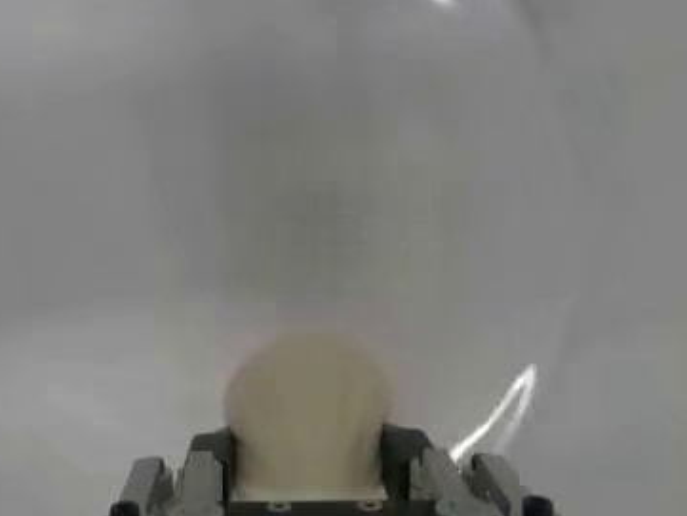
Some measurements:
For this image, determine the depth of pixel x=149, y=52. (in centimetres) 25.0
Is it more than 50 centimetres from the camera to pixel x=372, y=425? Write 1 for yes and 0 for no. 0
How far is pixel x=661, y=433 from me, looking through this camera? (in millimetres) 331
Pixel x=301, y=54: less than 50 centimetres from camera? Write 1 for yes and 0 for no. 1
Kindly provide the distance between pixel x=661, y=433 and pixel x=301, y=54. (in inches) 10.2
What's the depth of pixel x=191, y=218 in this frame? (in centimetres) 25.7
